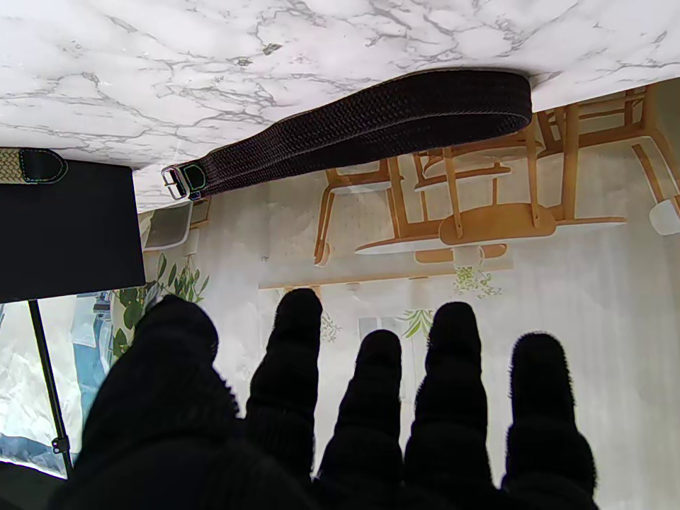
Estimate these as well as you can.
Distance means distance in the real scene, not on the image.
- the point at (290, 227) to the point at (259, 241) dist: 8.3 cm
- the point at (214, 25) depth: 21.9 cm
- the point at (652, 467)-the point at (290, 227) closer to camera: the point at (652, 467)
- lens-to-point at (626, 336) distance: 54.5 cm
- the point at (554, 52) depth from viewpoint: 28.3 cm
